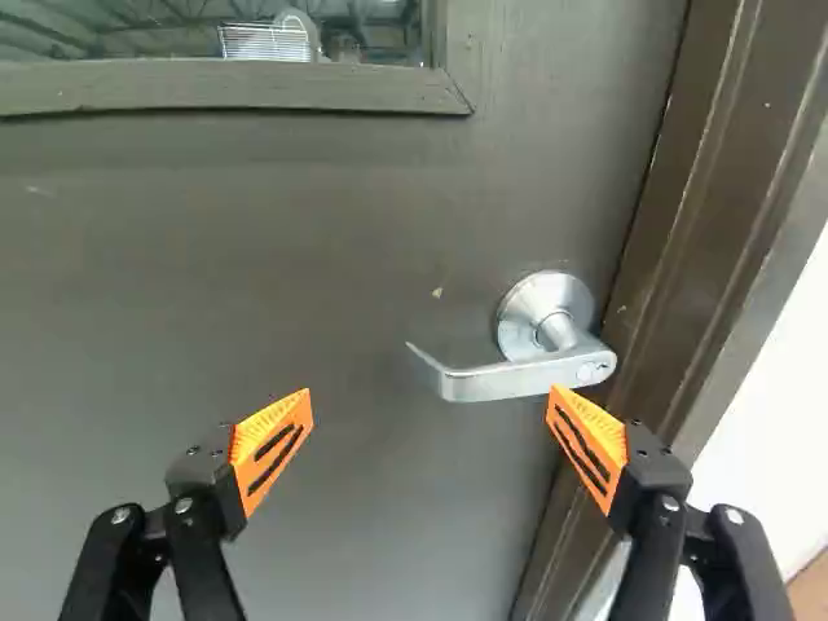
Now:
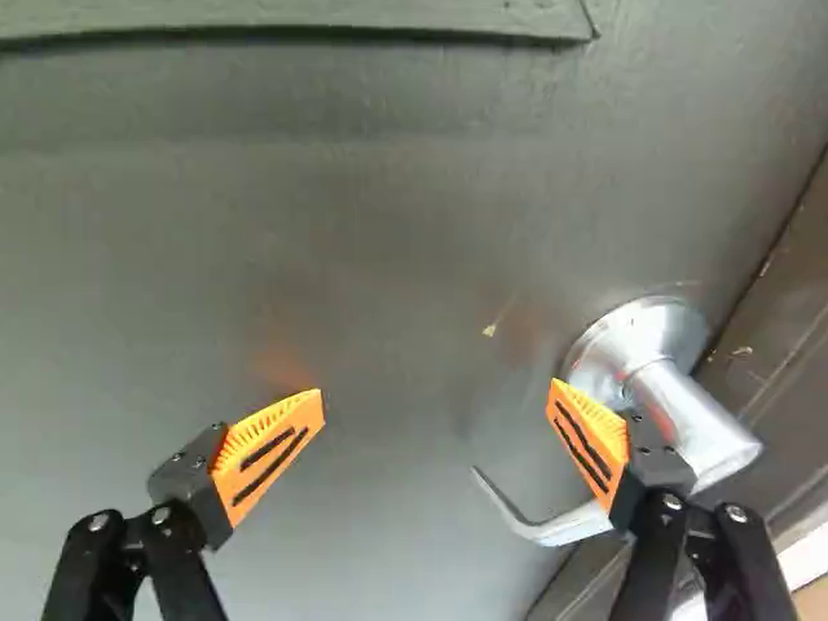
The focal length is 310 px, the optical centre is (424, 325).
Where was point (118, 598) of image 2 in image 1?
on the gripper
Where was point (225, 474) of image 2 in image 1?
moved
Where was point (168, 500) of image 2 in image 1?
on the gripper
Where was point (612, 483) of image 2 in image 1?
on the gripper
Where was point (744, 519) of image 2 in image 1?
on the gripper
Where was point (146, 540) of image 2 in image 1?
on the gripper
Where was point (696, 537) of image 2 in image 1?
on the gripper
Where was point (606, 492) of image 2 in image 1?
on the gripper
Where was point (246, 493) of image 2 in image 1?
moved
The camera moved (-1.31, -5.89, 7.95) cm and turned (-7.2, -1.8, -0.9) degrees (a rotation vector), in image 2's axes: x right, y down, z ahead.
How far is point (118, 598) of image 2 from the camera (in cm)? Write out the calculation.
Same point in image 1: it moves with the camera, so can't triangulate
Depth by eye ≈ 8.4 cm
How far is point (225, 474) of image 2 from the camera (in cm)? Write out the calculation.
Same point in image 1: it moved, so can't triangulate
Depth by eye ≈ 11.5 cm
